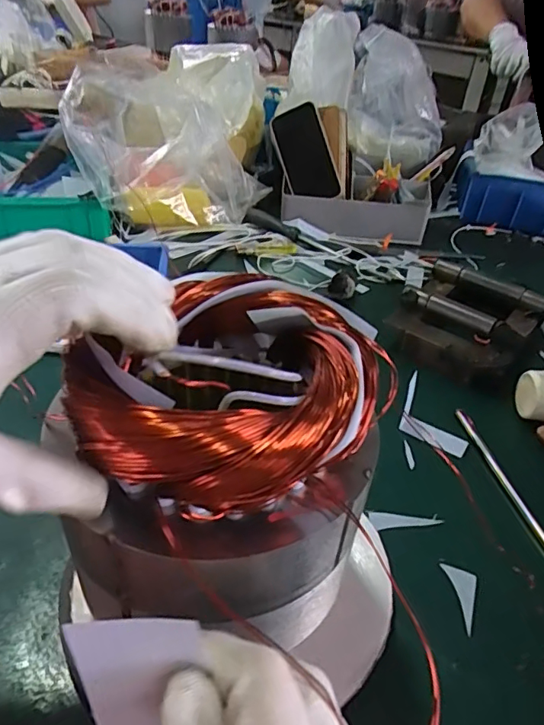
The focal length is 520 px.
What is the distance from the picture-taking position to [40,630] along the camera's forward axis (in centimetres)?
31.4

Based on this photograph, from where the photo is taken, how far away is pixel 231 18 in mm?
1533

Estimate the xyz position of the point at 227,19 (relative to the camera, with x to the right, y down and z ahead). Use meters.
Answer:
(-0.129, -0.997, 1.533)

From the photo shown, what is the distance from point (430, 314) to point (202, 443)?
0.451 m

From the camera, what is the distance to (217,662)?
156 millimetres

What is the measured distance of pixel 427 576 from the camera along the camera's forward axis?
360mm

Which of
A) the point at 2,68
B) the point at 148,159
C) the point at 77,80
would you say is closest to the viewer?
the point at 77,80

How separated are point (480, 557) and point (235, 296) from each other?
10.32 inches

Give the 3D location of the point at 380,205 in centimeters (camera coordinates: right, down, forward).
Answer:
(16.1, -23.3, 77.2)

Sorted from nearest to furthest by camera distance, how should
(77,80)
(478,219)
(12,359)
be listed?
(12,359)
(77,80)
(478,219)

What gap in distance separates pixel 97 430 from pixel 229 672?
9.2 cm

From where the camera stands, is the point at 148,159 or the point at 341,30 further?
the point at 341,30

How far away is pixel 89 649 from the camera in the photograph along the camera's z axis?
16.1 cm

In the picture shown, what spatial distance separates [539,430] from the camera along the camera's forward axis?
47.6 cm

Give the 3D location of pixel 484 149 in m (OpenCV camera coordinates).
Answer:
(0.373, -0.374, 0.916)

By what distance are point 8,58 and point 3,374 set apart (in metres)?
1.200

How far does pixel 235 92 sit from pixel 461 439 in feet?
2.048

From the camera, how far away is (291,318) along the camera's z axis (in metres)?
0.265

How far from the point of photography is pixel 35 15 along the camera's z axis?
170.9 cm

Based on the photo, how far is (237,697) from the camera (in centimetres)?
14.9

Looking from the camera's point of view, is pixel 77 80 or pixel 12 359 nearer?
pixel 12 359

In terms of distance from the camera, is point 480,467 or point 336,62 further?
point 336,62
